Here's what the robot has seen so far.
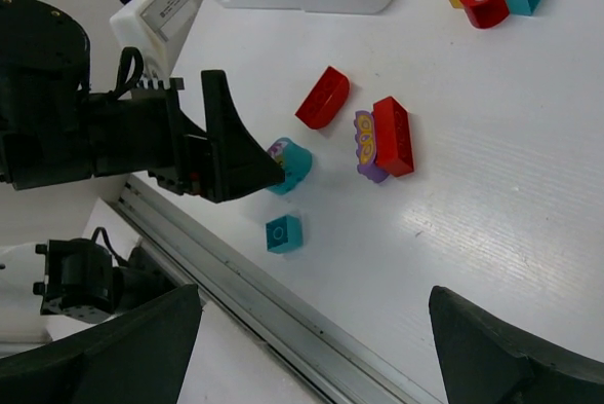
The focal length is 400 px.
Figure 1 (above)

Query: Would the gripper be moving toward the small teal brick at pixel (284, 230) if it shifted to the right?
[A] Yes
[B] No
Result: [B] No
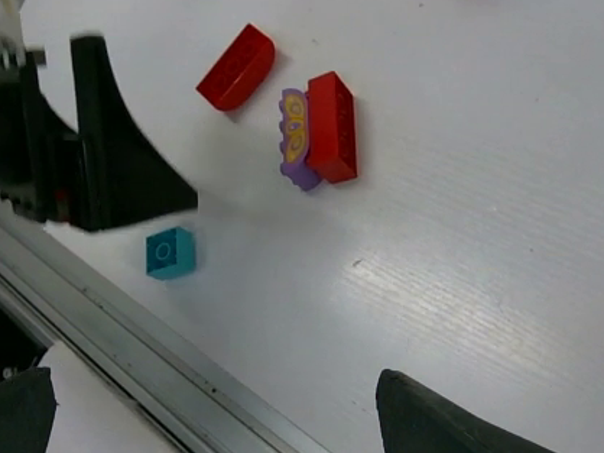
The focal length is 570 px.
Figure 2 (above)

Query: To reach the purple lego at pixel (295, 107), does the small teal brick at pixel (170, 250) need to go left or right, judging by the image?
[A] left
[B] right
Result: [B] right
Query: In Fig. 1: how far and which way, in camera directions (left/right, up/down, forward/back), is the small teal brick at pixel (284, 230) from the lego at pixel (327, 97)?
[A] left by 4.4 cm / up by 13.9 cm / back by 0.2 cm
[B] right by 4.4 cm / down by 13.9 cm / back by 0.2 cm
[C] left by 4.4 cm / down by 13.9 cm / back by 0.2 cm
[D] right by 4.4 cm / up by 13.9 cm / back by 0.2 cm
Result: [C] left by 4.4 cm / down by 13.9 cm / back by 0.2 cm
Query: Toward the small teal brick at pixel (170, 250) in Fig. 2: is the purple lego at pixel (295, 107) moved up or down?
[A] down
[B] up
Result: [A] down
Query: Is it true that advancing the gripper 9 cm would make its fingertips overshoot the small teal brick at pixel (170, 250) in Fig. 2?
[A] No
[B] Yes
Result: [A] No
